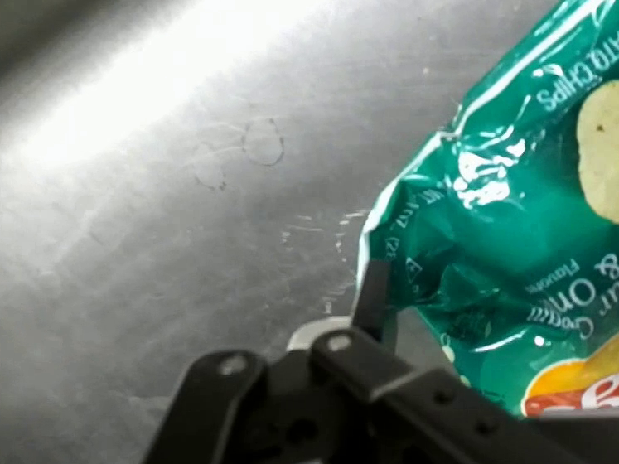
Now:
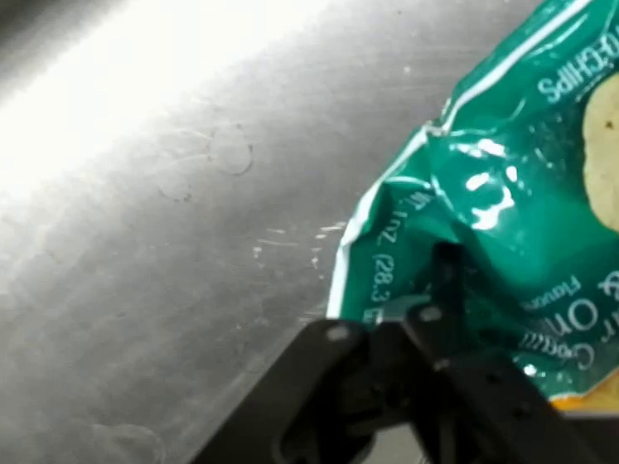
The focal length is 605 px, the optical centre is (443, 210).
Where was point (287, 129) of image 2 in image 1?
[316, 124]
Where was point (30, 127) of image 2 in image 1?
[79, 120]
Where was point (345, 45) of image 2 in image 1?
[369, 48]
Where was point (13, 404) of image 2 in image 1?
[56, 377]
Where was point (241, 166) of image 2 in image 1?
[272, 157]
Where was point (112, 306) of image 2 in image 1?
[150, 286]
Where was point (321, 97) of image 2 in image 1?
[346, 95]
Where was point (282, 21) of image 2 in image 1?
[312, 26]
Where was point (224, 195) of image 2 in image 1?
[257, 183]
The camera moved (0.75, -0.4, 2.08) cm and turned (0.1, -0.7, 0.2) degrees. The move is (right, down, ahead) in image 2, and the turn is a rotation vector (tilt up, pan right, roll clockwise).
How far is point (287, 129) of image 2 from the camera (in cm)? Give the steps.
In image 1: (316, 124)
Lens distortion: small
Corrected for the turn = (316, 124) rotated by (-0.1, 0.7, -0.2) degrees = (323, 126)
Disparity in x = 323 - 287 = 36 px
Pixels from centre = 323 - 443 = -120 px
Depth = (focal length * move right - pixels from centre * move ahead) / disparity = (605 * 0.75 - (-120) * 2.08) / 36 = (453.75 - (-249.6)) / 36 = 703.35 / 36 = 19.5 cm
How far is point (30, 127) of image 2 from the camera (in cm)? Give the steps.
In image 1: (79, 120)
Lens distortion: small
Corrected for the turn = (79, 120) rotated by (-0.1, 0.7, -0.2) degrees = (89, 123)
Disparity in x = 89 - 30 = 59 px
Pixels from centre = 89 - 443 = -354 px
Depth = (focal length * move right - pixels from centre * move ahead) / disparity = (605 * 0.75 - (-354) * 2.08) / 59 = (453.75 - (-736.32)) / 59 = 1190.07 / 59 = 20.2 cm
